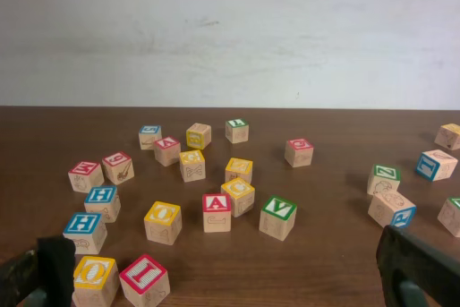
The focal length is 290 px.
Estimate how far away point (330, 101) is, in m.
0.609
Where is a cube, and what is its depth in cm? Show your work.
Pixel: (164, 220)
Endpoints: (158, 241), (167, 203)
Span in the image = sqrt((167 - 158)^2 + (241 - 203)^2) = 39 px
Physical span ≈ 4.1 cm
Distance from the camera = focal length * physical span / span in the image = 290 * 4.1 / 39 = 30.5 cm
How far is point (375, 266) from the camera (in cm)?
8.7
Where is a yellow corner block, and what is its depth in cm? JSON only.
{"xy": [94, 268], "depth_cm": 24.9}
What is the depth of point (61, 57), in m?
0.579
